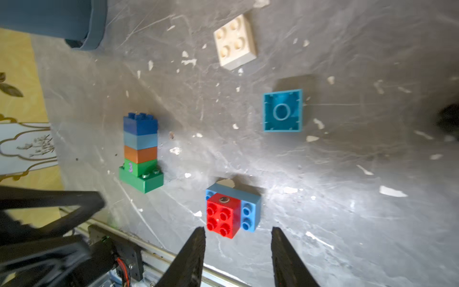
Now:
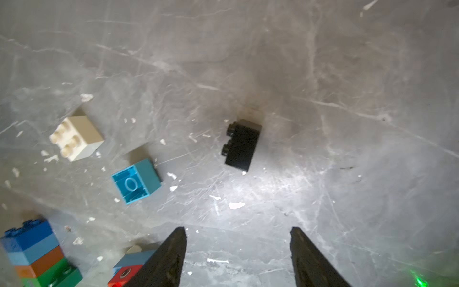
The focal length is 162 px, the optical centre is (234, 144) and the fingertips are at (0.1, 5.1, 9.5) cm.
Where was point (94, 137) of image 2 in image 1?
[252, 49]
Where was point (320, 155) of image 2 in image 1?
out of view
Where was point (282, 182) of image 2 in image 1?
out of view
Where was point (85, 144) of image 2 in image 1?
[248, 50]
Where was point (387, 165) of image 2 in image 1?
out of view
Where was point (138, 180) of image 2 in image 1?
[295, 110]
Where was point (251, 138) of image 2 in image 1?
out of view
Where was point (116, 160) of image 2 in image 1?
[258, 84]
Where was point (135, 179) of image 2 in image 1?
[290, 108]
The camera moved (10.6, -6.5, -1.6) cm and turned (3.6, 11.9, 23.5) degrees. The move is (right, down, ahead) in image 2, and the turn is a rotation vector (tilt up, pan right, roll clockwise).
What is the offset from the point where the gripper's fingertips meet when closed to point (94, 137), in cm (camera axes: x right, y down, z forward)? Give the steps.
In image 1: (252, 49)
Lens distortion: small
With the camera's turn undone = (252, 49) rotated by (-3.6, -11.9, -23.5) degrees = (182, 68)
Shift in x = 182 - 94 = 88 px
Pixels from centre = 182 - 234 = -52 px
Depth = (focal length × move right - pixels from centre × move ahead) / shift = (162 × 10.6 - (-52) × (-1.6)) / 88 = (1717.2 - 83.2) / 88 = 1634 / 88 = 18.6 cm
Right of the camera ≈ -16.2 cm
Down from the camera ≈ -0.7 cm
From the fingertips = (right, down, depth) - fingertips = (-16.2, -0.7, 18.6) - (0.1, 5.1, 9.5) = (-16.3, -5.8, 9.1) cm
Between the fingers? no
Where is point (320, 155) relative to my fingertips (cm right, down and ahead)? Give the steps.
In image 1: out of view, so can't triangulate
Estimated depth ≈ 14.8 cm
Right of the camera = (x - centre x) × depth / focal length = (320 - 234) × 14.8 / 162 = 7.9 cm
Down from the camera = (y - centre y) × depth / focal length = (155 - 144) × 14.8 / 162 = 1.0 cm
From the fingertips = (right, down, depth) - fingertips = (7.9, 1.0, 14.8) - (0.1, 5.1, 9.5) = (7.8, -4.1, 5.3) cm
Between the fingers? no
